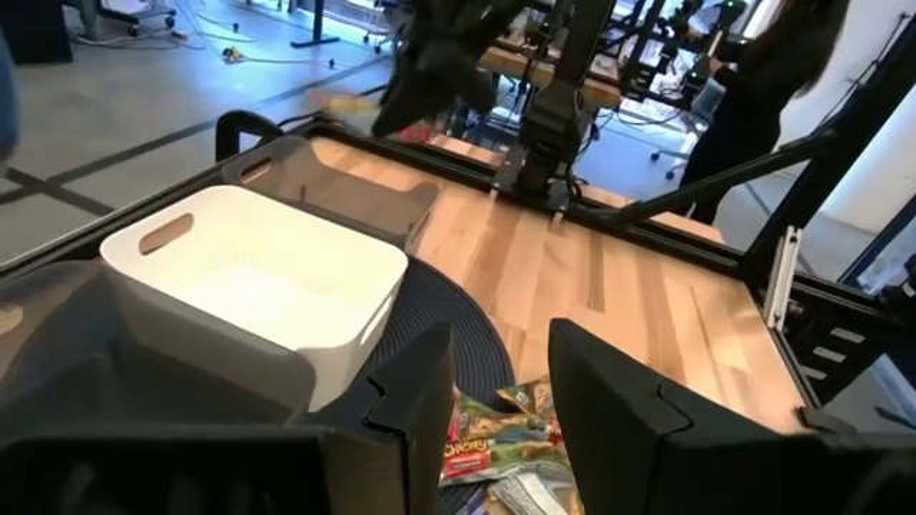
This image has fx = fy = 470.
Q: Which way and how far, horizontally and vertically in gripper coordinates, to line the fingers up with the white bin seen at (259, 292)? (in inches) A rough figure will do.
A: 8 left and 5 down
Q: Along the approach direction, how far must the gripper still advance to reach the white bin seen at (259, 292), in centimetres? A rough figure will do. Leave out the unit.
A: 30
